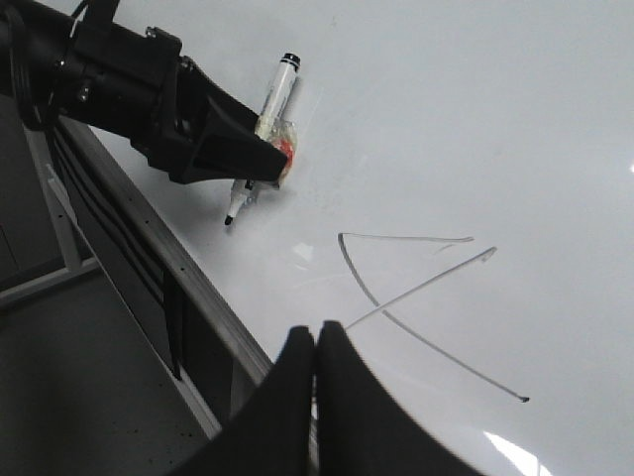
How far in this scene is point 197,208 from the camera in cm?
39.3

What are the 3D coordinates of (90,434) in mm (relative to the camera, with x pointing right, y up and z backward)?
(-519, -466, -1104)

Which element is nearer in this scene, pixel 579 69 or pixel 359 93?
pixel 579 69

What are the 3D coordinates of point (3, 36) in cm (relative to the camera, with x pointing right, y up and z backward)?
(-15.4, 9.3, -23.6)

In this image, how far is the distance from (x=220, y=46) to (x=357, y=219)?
8.41 inches

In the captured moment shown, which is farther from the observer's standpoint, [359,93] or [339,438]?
[359,93]

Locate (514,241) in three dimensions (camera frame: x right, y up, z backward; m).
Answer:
(0.113, -0.008, -0.284)

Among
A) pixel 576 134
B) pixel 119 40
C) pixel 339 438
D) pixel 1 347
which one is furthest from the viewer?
pixel 1 347

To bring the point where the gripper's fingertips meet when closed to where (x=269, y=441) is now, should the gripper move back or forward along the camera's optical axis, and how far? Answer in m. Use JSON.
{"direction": "back", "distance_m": 0.050}

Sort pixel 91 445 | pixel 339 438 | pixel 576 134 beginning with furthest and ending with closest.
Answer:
pixel 91 445
pixel 576 134
pixel 339 438

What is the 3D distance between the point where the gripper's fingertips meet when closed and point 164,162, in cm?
18.8

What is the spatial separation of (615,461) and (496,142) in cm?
18.3

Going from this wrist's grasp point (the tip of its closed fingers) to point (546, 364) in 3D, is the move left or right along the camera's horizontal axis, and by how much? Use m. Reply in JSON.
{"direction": "right", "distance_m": 0.120}

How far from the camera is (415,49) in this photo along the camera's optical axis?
0.344 m

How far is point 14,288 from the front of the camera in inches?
48.84

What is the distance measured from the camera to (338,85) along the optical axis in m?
0.364

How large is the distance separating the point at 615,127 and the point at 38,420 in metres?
1.260

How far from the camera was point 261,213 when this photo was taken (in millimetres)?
364

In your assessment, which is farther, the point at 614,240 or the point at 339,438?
the point at 614,240

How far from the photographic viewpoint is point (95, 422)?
1122 millimetres

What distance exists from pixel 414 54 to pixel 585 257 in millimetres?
177

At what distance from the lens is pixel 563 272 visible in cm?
26.9

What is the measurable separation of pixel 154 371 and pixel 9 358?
34.7 cm

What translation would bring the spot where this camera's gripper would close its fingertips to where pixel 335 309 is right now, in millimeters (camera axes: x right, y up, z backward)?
(9, -23, -204)

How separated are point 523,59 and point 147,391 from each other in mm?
1145

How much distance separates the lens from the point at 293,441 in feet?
0.221

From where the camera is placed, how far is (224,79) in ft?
1.359
